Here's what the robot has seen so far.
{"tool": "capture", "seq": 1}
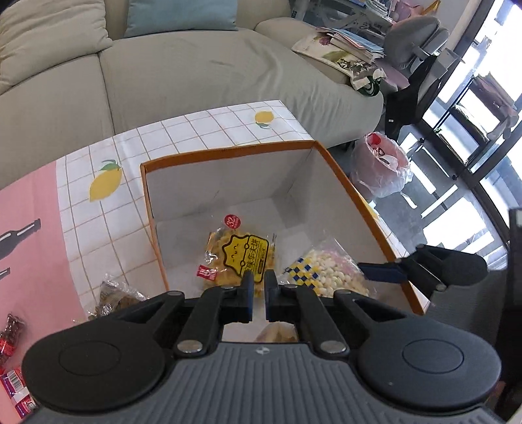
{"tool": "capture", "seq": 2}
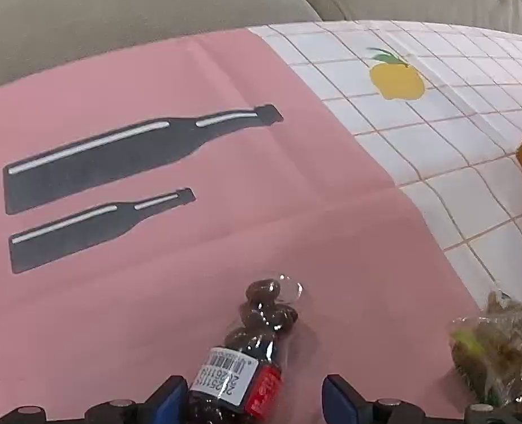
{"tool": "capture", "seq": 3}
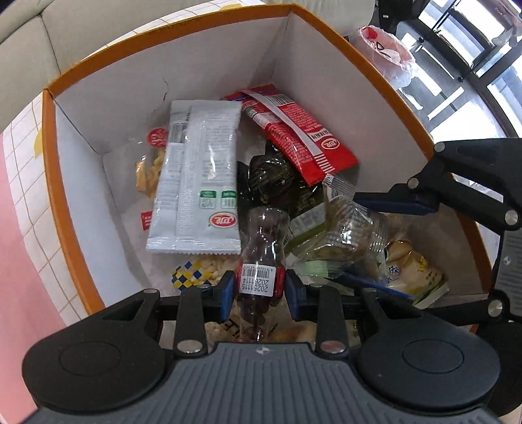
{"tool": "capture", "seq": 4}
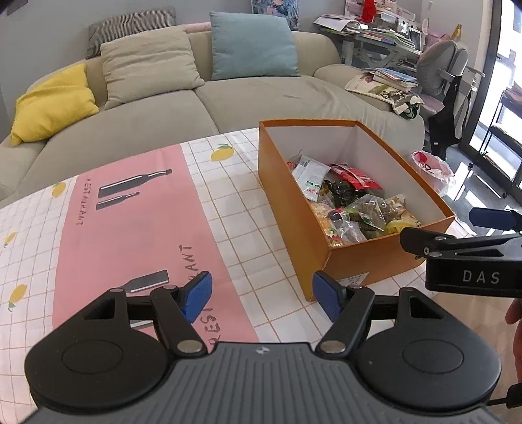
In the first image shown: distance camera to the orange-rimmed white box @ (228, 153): 0.25 metres
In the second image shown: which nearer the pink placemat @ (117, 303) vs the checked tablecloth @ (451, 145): The pink placemat
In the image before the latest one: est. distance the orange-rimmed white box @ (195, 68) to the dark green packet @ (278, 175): 0.12 metres
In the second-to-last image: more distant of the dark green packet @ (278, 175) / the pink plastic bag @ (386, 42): The pink plastic bag
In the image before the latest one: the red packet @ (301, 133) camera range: 0.20 metres
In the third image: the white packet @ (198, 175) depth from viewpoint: 0.17 metres
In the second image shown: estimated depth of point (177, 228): 0.21 metres
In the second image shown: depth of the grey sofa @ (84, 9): 0.36 metres
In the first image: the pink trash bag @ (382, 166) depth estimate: 0.81 metres
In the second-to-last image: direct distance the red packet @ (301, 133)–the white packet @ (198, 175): 0.09 metres
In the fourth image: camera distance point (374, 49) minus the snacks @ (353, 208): 0.94 metres
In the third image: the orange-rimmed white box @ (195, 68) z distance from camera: 0.17 metres
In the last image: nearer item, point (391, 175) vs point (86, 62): Point (391, 175)
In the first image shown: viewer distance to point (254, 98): 0.54 metres
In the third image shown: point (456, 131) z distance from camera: 1.30 metres
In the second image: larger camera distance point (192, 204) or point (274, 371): Point (192, 204)
